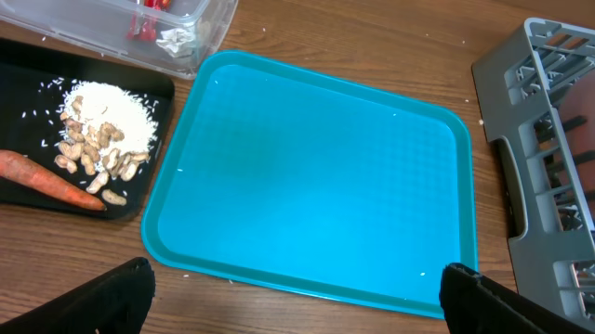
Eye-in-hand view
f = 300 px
fingertips to the orange carrot @ 21,171 under 100 mm? Format: JSON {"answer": false}
